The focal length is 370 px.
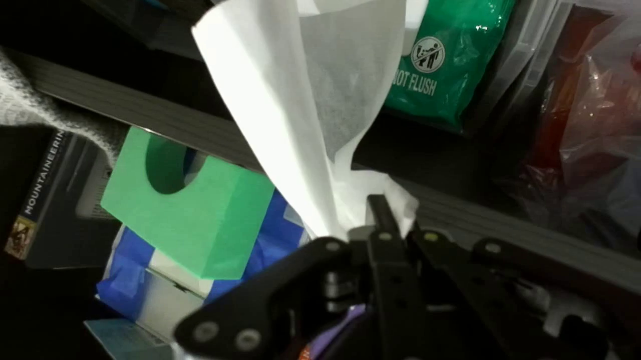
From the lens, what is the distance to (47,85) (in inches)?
11.43

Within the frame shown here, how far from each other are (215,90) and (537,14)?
52.0 cm

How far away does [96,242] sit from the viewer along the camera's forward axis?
552mm

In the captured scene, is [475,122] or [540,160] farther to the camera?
[475,122]

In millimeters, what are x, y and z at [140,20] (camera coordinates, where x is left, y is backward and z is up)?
(293, -598, 260)

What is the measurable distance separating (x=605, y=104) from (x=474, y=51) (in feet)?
0.343

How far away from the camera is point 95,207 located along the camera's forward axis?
21.21 inches

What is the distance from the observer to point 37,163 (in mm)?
526

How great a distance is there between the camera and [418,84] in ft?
1.068

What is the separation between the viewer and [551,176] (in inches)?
12.79

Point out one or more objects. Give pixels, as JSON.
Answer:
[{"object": "wipe", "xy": [281, 99]}]

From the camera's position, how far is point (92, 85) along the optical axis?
27.7 centimetres

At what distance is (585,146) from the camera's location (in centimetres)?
29.7

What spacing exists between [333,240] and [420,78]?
0.804 ft

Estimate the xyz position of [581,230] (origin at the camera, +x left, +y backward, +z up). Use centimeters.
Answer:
(-20.1, -28.4, -3.9)

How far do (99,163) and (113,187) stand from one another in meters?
0.257

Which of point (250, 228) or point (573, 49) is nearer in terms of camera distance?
point (250, 228)

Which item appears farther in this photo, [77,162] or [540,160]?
[77,162]
